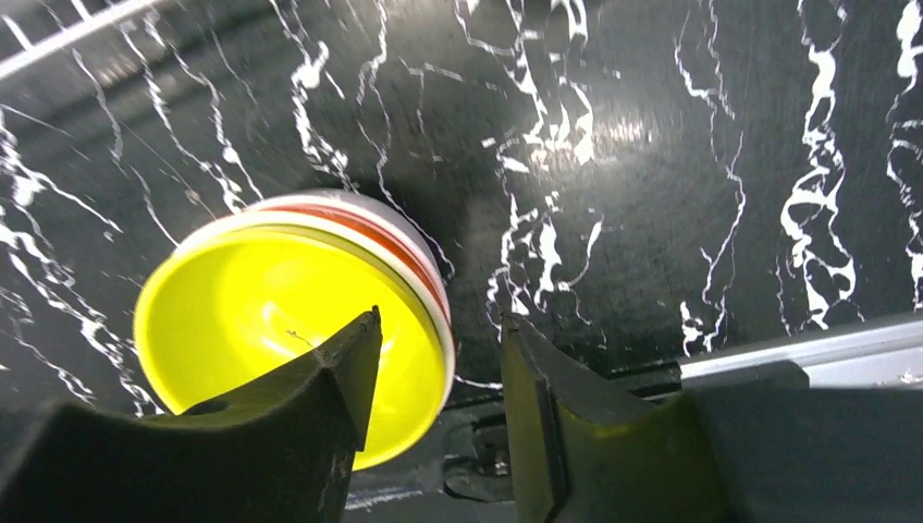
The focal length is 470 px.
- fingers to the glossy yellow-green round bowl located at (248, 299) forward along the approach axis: 44 millimetres.
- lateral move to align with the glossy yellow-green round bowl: Left 88 millimetres.
